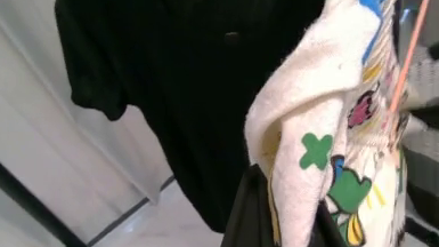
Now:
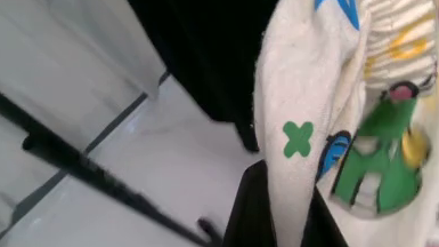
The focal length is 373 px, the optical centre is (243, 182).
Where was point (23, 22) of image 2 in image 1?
[49, 133]
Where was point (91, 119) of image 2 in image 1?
[93, 219]
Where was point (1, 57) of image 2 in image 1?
[24, 161]
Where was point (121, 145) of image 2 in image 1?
[118, 245]
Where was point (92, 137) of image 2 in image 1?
[93, 235]
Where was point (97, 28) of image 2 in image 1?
[112, 140]
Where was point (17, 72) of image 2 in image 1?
[35, 174]
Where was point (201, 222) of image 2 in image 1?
out of view
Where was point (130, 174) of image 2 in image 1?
out of view
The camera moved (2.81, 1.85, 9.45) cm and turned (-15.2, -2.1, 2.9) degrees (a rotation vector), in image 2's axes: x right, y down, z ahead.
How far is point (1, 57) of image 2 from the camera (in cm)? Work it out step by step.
In image 1: (24, 161)
Lens distortion: small
Without the rotation = (24, 161) rotated by (15.2, 2.1, -2.9) degrees = (29, 71)
Parallax in x = 29 - 1 = 28 px
Pixels from centre = 29 - 243 = -214 px
Depth = (focal length * move right - pixels from centre * move ahead) / parallax = (373 * 2.81 - (-214) * 9.45) / 28 = (1048.13 - (-2022.3)) / 28 = 3070.43 / 28 = 109.7 cm
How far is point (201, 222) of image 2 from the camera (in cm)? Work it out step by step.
In image 1: out of view, so can't triangulate
Depth by eye: about 115.0 cm
